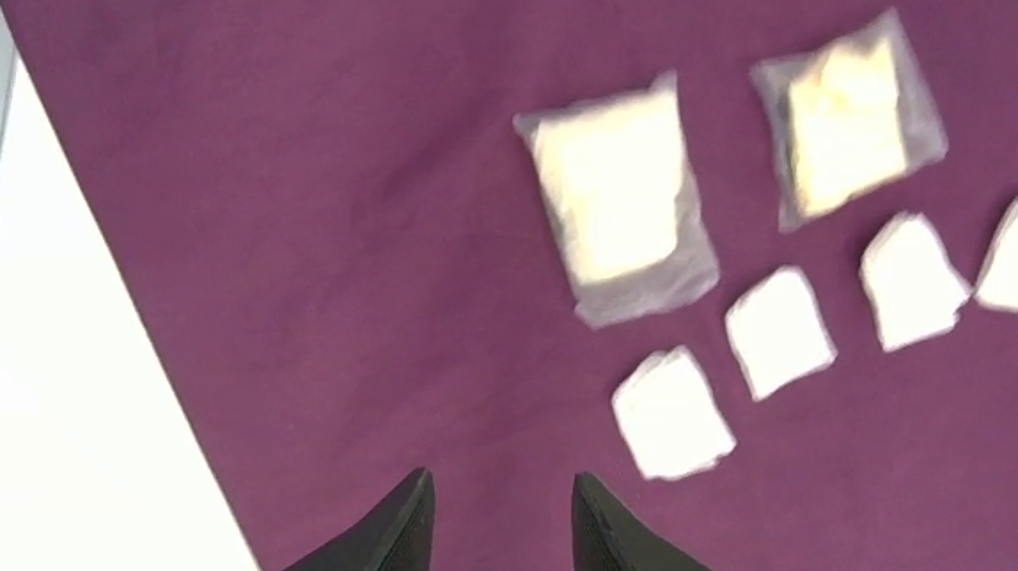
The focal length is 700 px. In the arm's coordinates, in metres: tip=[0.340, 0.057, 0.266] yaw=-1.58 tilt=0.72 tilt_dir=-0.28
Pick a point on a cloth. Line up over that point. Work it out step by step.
Cloth: at (300, 158)
Spot straight below the gripper: (402, 349)
Error right in the image ≈ -0.051 m
Error up in the image ≈ 0.101 m
Image right, in the arm's axes = (cos(yaw), sin(yaw)) = (cos(-1.58), sin(-1.58)) = (-0.009, -1.000)
Image up, in the arm's axes = (-sin(yaw), cos(yaw)) = (1.000, -0.009)
Move = error right × image right + error up × image up = -0.051 × (-0.009, -1.000) + 0.101 × (1.000, -0.009) = (0.101, 0.050) m
New position = tip + move = (0.340, 0.057) + (0.101, 0.050) = (0.441, 0.107) m
Length of the move = √(0.101² + 0.050²) = 0.113 m
Lined up before moving (within 0.02 m)? 0.113 ≥ 0.02, so no
